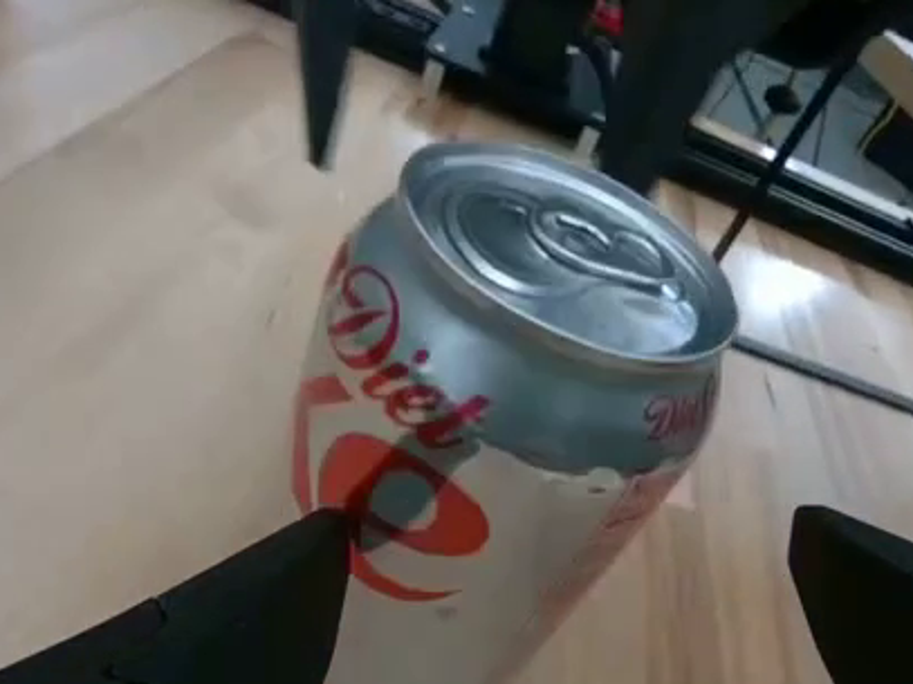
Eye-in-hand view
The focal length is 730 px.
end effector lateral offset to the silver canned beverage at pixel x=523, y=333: Left: 0.9 centimeters
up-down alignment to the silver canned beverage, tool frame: Up: 3.0 centimeters
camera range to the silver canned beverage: 9.9 centimeters
